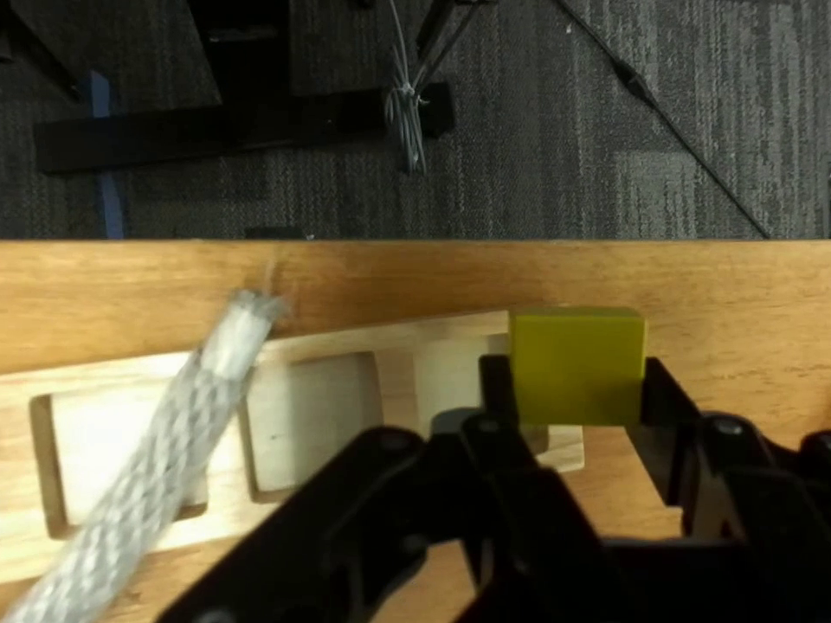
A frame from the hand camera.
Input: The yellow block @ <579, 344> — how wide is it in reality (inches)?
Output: about 1.3 in
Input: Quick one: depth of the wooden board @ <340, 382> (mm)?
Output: about 190 mm
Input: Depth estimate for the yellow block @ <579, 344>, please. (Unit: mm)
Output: about 151 mm
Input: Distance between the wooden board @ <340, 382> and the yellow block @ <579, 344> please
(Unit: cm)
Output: about 7.6 cm
